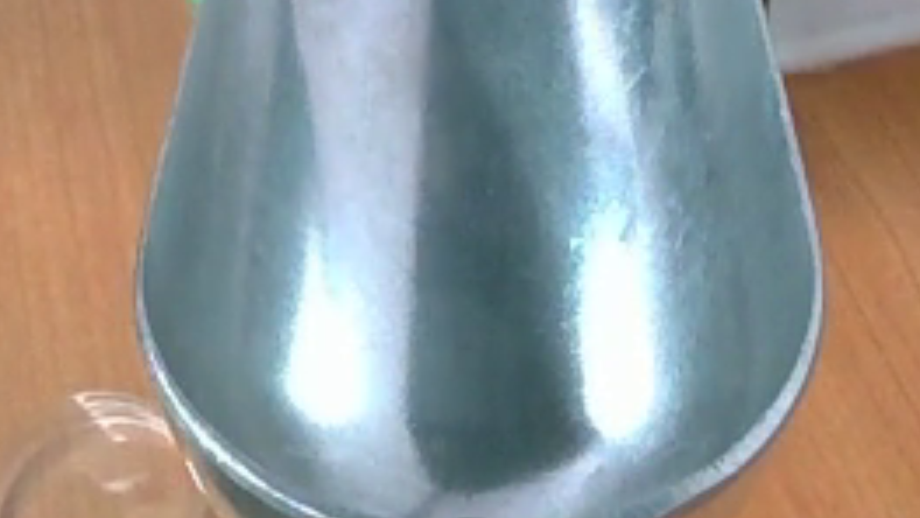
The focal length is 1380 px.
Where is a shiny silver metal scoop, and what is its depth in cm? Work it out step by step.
Pixel: (477, 260)
Edges: (152, 213), (802, 171)
Span in pixels = sqrt((802 - 152)^2 + (213 - 171)^2) = 651 px
Actual span ≈ 5.8 cm
Depth = focal length * actual span / span in pixels = 1380 * 5.8 / 651 = 12.3 cm
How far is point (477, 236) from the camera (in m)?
0.12
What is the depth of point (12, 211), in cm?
47.0
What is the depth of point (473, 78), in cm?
13.5
